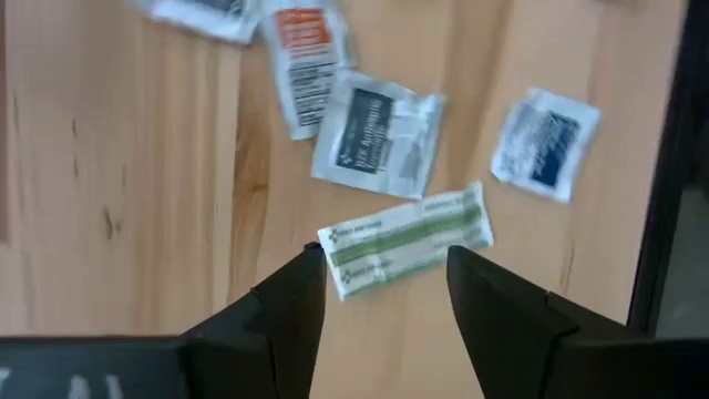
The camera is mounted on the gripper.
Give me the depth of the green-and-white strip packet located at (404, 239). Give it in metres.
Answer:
I'd estimate 0.175 metres.
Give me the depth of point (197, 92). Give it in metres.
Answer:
I'd estimate 0.151 metres.
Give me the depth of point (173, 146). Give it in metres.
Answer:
I'd estimate 0.152 metres.
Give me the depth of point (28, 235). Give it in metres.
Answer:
I'd estimate 0.145 metres.
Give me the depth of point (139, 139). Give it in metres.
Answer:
I'd estimate 0.149 metres.
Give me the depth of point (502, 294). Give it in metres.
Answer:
I'd estimate 0.073 metres.
